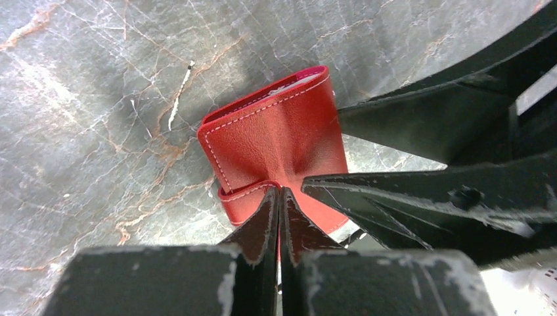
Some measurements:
**Is pixel [540, 230] more in the foreground than pixel [283, 45]?**
yep

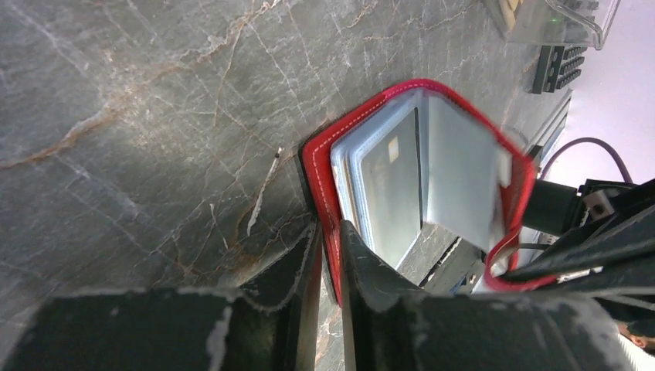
**Is pixel [507, 175] more in the foreground than pixel [538, 90]?**
yep

